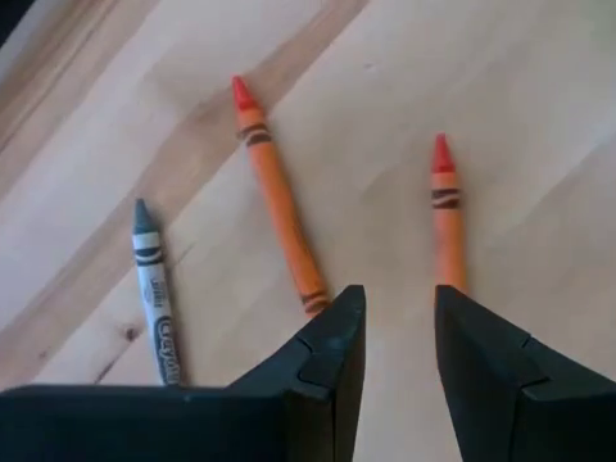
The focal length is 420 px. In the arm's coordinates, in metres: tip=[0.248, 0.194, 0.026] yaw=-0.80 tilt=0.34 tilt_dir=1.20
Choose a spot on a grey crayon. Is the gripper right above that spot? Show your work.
Grey crayon: at (155, 289)
Going straight down, the gripper lands at: (410, 285)
Offset right in the image ≈ -0.093 m
Offset up in the image ≈ -0.002 m
Image right, in the arm's axes = (cos(yaw), sin(yaw)) = (cos(-0.80), sin(-0.80)) = (0.697, -0.717)
Image up, in the arm's axes = (-sin(yaw), cos(yaw)) = (0.717, 0.697)
Move = offset right * image right + offset up * image up = -0.093 * (0.697, -0.717) + (-0.002) * (0.717, 0.697) = (-0.066, 0.065) m
Goal = tip + move = (0.248, 0.194) + (-0.066, 0.065) = (0.182, 0.259) m
Distance to move = sqrt((-0.066)^2 + 0.065^2) = 0.093 m
Lined up (within 0.02 m)? 0.093 >= 0.02, so no
